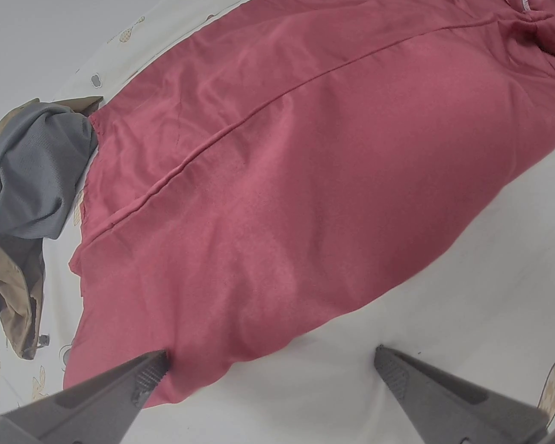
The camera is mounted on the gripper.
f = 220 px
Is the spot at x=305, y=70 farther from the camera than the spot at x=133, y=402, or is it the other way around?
spot at x=305, y=70

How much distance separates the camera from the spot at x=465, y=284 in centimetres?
6.8

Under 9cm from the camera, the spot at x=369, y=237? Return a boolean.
true

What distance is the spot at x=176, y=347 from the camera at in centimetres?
8.1

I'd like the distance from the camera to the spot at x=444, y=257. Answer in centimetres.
7.4

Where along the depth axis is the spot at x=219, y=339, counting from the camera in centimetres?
7.4

